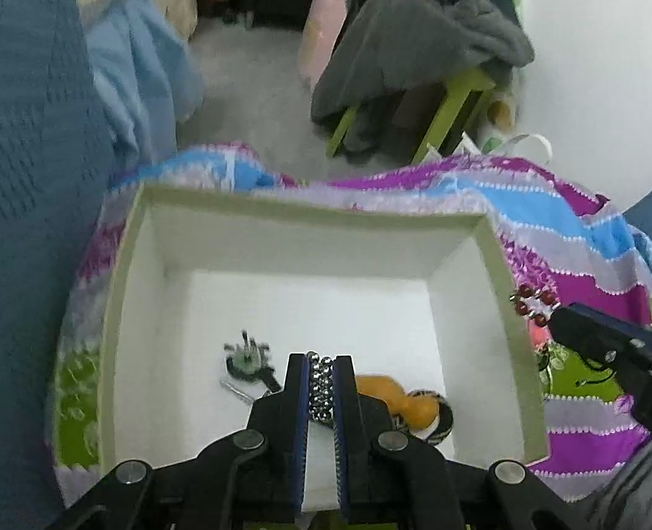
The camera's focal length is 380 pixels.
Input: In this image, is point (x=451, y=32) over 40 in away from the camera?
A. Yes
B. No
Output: B
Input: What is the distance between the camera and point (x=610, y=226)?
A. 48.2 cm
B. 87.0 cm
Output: A
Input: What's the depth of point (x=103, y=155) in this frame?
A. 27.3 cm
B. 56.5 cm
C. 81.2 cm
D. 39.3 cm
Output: A
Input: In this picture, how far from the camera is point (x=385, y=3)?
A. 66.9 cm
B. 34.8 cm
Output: A
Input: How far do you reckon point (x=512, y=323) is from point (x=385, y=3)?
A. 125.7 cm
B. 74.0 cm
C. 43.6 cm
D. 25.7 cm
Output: B
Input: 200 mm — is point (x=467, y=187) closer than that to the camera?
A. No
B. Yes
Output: A
